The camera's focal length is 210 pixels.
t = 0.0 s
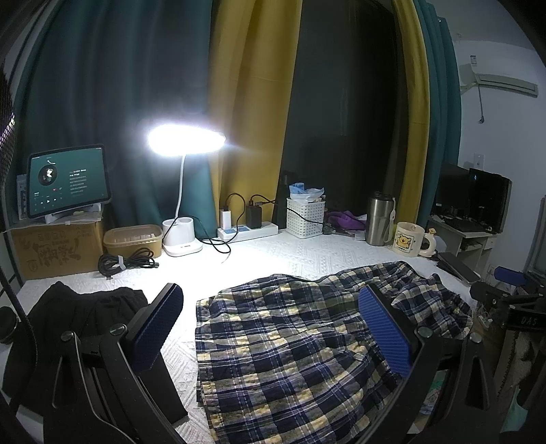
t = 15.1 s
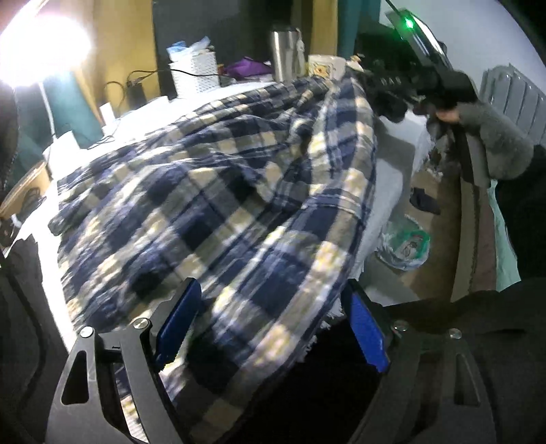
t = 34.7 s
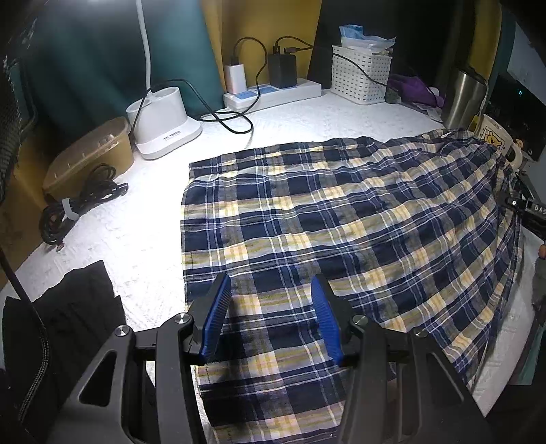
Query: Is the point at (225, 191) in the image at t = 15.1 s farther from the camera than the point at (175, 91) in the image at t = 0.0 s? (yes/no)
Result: no
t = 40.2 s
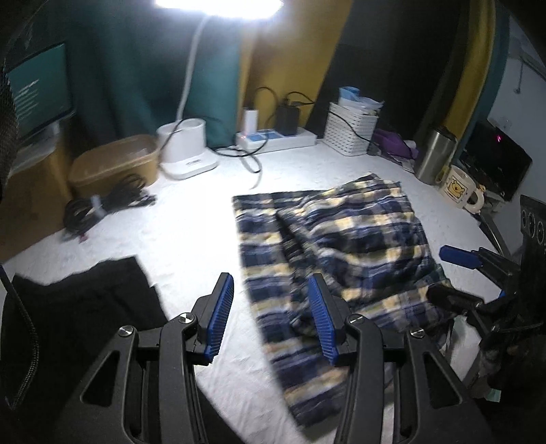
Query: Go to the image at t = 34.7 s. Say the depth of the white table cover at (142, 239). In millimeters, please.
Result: about 177 mm
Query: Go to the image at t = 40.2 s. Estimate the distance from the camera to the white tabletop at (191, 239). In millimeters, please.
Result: about 241 mm
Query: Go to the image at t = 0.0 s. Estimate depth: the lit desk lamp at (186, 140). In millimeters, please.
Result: about 381 mm
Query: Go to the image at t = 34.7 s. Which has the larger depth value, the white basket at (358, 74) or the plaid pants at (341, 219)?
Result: the white basket
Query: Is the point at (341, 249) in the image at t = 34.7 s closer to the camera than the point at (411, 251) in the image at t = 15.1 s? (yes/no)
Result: yes
